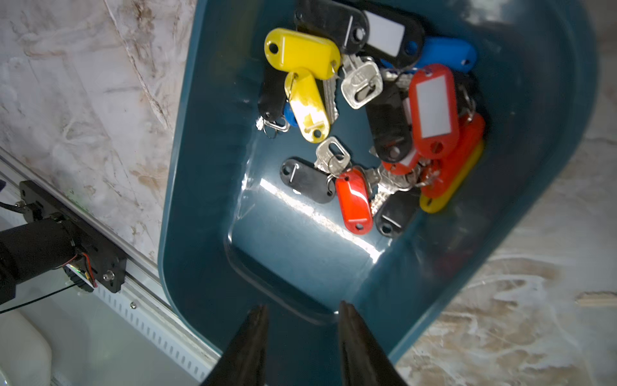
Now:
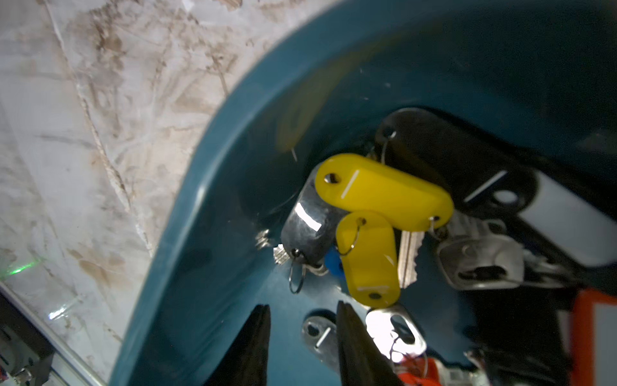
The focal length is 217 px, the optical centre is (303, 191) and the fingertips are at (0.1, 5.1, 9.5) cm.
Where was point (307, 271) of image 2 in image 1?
[277, 129]
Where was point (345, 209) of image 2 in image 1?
[286, 71]
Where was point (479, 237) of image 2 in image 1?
[358, 68]
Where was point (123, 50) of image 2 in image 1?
[153, 16]
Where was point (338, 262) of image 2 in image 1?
[293, 116]
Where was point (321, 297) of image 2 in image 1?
[289, 148]
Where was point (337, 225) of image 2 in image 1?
[284, 84]
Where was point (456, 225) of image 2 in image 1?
[346, 65]
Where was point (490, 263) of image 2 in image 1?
[367, 83]
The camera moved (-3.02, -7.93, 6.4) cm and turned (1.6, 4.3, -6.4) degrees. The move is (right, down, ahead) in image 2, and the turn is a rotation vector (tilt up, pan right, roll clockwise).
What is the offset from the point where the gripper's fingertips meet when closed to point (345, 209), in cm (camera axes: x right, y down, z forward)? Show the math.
Same point in image 1: (286, 71)
Lens distortion: small, but non-square pixels can throw off triangulation
Estimated depth ≈ 8.1 cm
Right of the camera = (x - centre x) × depth / focal length = (345 - 303) × 8.1 / 217 = 1.6 cm
Down from the camera = (y - centre y) × depth / focal length = (209 - 191) × 8.1 / 217 = 0.7 cm
From the fingertips = (right, down, depth) - fingertips = (1.6, 0.7, 8.1) - (0.1, 5.1, 9.5) = (1.5, -4.4, -1.4) cm
Between the fingers? no
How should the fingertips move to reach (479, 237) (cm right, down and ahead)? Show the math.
Same point in image 1: (358, 68)
Lens distortion: small, but non-square pixels can throw off triangulation
Estimated depth ≈ 7.5 cm
Right of the camera = (x - centre x) × depth / focal length = (479 - 303) × 7.5 / 217 = 6.1 cm
Down from the camera = (y - centre y) × depth / focal length = (237 - 191) × 7.5 / 217 = 1.6 cm
From the fingertips = (right, down, depth) - fingertips = (6.1, 1.6, 7.5) - (0.1, 5.1, 9.5) = (6.0, -3.5, -2.0) cm
Between the fingers? no
